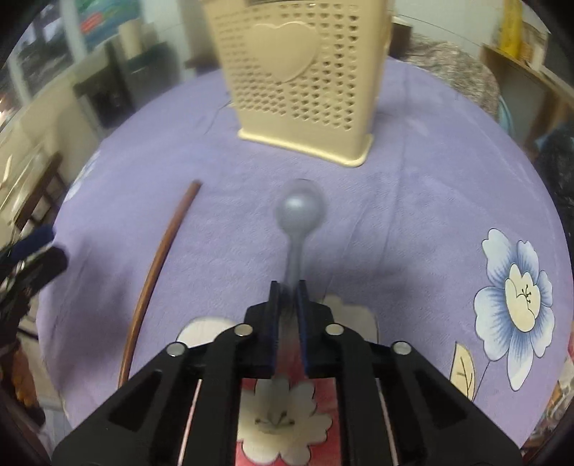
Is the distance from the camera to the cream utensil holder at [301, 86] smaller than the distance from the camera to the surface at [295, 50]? No.
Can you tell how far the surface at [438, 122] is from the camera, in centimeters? Maybe 21.6 cm.
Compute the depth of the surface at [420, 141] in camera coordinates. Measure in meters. The surface at [420, 141] sits about 0.194 m away.
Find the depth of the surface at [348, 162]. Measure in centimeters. 17.6 cm from the camera.
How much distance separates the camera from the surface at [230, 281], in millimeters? Depth: 134 mm.
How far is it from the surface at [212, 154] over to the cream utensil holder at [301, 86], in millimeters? Around 111 mm.
